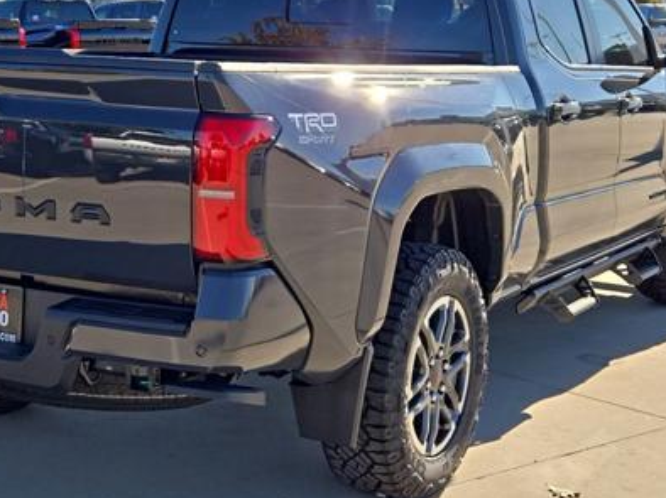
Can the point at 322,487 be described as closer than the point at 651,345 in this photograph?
Yes

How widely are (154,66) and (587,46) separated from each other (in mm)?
3095

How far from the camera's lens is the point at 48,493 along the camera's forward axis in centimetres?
455

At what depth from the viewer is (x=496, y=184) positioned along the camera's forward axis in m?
4.81

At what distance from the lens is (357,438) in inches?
165

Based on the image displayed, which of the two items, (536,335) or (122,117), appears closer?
(122,117)

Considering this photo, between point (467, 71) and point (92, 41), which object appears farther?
point (92, 41)

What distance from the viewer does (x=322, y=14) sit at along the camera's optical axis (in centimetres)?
560

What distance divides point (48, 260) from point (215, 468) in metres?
1.43

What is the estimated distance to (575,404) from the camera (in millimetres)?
5722

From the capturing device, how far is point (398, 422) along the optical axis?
428cm

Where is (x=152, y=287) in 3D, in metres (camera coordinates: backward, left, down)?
(-3.63, 0.51, 0.11)

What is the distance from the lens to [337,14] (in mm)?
5564

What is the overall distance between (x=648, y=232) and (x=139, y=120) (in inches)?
154

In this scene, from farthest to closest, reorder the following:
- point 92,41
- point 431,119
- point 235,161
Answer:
point 92,41 → point 431,119 → point 235,161

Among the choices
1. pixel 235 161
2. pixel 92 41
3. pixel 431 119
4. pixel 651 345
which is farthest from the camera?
pixel 92 41

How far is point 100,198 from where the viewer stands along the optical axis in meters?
3.63

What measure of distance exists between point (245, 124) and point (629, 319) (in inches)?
170

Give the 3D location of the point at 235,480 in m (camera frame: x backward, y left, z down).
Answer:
(-4.75, 0.36, 0.86)

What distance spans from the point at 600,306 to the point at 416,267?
11.7 feet

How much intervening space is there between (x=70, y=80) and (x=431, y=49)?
212 centimetres

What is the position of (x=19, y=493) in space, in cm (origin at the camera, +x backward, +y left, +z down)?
(-454, 112, 88)

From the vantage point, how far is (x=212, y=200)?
350 cm
